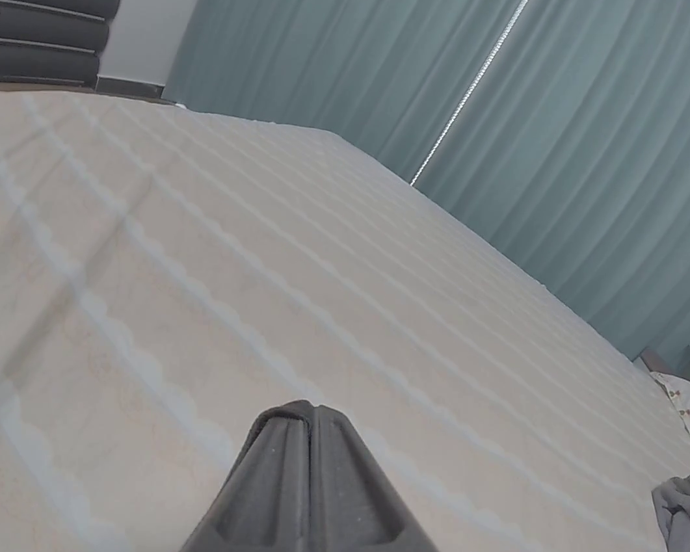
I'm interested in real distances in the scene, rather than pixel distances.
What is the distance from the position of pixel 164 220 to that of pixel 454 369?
335 mm

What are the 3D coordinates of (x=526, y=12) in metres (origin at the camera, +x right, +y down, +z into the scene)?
(0.750, -1.012, 1.012)

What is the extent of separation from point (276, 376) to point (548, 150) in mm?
1398

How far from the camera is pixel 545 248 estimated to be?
1.31 metres

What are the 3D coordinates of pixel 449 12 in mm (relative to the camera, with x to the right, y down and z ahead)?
(458, -1068, 1119)

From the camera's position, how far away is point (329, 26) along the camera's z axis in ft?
4.30

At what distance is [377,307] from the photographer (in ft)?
1.22

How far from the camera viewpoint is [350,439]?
0.269 feet

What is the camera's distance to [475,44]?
1.14 metres

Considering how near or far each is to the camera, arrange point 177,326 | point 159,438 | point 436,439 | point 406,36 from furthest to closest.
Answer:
point 406,36 > point 436,439 > point 177,326 > point 159,438

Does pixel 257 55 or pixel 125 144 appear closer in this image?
pixel 125 144

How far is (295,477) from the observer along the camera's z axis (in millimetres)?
69

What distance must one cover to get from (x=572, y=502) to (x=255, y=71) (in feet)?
6.32

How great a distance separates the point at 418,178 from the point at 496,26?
2.354 feet

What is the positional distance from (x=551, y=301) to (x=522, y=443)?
2.517 ft

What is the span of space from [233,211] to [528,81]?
132.7 centimetres

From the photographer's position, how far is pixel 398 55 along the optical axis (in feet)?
4.14

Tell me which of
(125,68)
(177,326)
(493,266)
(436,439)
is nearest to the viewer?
(177,326)

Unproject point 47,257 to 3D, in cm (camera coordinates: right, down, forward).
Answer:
(-20.3, -0.8, 18.0)

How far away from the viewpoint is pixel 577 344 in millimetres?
731

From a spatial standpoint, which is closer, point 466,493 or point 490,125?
point 466,493

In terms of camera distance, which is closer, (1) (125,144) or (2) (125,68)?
(1) (125,144)

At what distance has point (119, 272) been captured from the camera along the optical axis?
0.698ft
